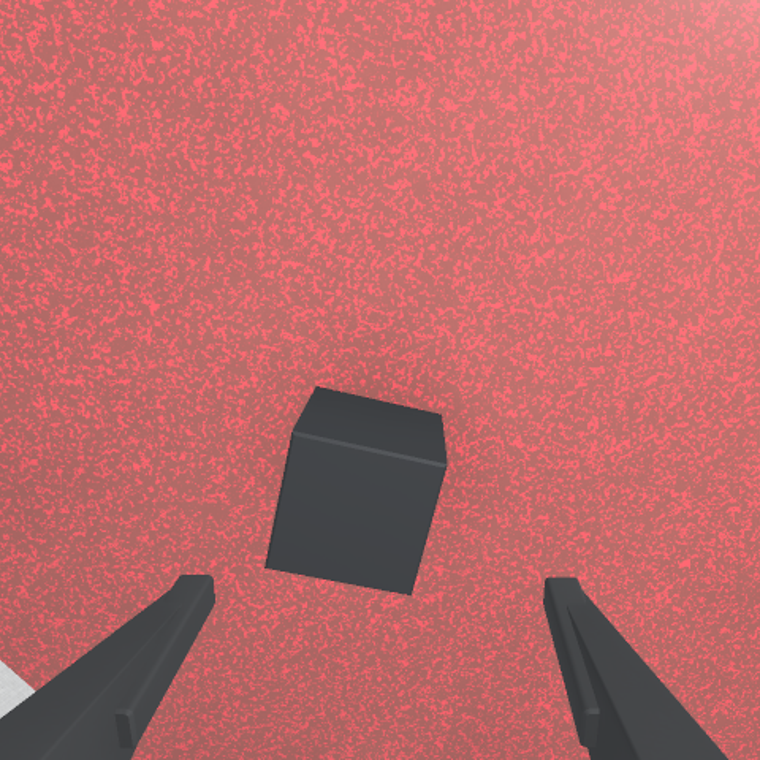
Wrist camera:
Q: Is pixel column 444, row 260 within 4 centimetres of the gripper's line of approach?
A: No
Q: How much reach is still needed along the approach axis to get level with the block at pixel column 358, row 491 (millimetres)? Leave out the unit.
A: 92
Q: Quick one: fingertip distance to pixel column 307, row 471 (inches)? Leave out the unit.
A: 3.9
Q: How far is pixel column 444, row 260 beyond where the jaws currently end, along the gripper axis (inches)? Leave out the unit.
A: 5.8
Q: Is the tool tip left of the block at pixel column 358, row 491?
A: No
